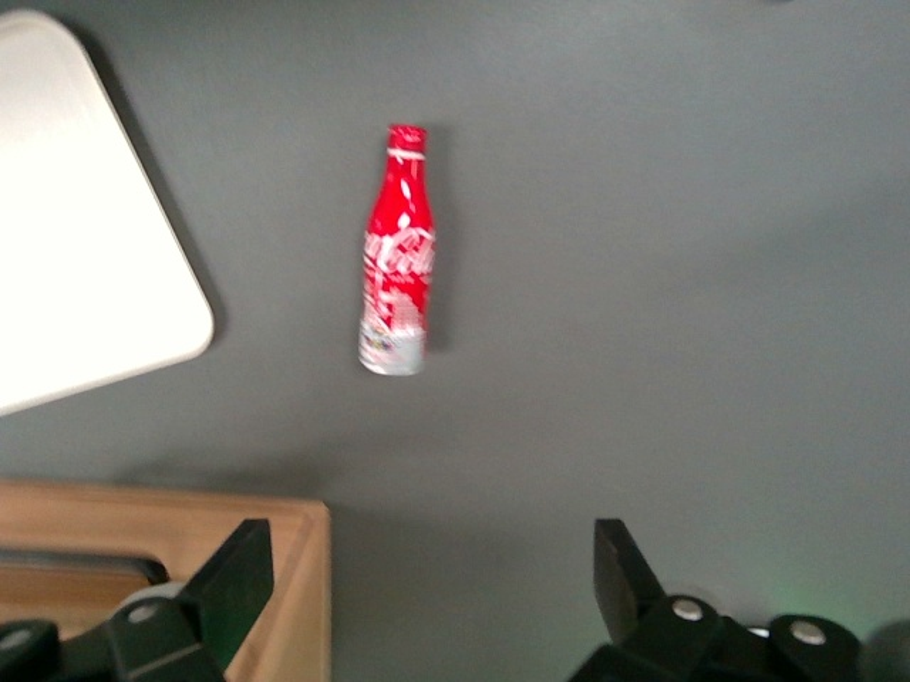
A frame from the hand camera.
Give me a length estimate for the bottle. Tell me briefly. I make the bottle about 18.8 cm.
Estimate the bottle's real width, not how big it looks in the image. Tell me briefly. That'd be about 5.2 cm.
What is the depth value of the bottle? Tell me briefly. About 40.1 cm from the camera.
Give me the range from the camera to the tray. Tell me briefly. Depth: 44.8 cm.
